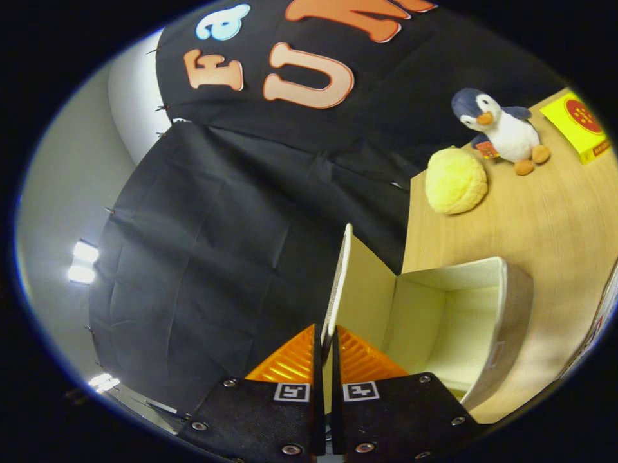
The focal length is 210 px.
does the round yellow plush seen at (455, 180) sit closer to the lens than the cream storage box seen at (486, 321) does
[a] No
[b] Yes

a

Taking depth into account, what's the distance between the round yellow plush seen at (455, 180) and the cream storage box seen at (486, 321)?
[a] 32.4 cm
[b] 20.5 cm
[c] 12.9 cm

a

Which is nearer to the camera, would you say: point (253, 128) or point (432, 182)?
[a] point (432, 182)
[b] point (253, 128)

a

